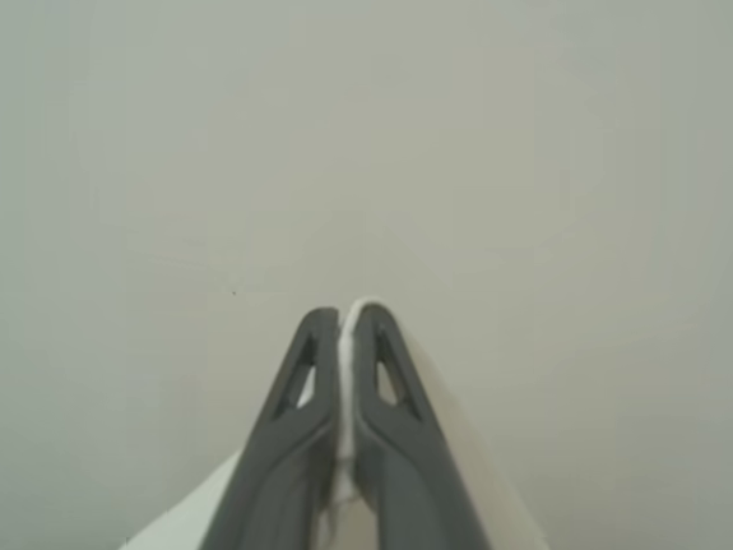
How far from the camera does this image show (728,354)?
0.474 m

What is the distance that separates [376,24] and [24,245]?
404 millimetres

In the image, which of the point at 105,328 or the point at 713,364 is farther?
the point at 105,328

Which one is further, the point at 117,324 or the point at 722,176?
the point at 117,324

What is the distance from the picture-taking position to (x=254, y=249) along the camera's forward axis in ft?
1.883

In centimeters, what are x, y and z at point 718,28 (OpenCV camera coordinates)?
(23.5, -16.4, 42.1)

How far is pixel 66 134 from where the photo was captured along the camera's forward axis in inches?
22.85

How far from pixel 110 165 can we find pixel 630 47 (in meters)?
0.443

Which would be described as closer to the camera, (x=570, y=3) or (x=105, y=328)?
(x=570, y=3)

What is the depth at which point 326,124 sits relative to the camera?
526 millimetres

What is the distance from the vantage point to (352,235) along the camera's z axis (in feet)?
1.792

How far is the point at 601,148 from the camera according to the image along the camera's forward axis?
46.7 cm

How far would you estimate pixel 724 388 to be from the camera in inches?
18.95

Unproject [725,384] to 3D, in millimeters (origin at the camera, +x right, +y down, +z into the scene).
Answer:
(281, 85, 480)

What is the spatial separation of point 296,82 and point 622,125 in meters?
0.256

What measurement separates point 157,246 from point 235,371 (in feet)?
0.466

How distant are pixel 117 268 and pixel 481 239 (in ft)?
1.125

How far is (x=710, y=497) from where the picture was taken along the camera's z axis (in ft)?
1.656

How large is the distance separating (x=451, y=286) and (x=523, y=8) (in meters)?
0.217

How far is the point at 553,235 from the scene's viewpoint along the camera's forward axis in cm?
49.5

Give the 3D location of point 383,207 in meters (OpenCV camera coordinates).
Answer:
(0.014, -0.057, 0.532)
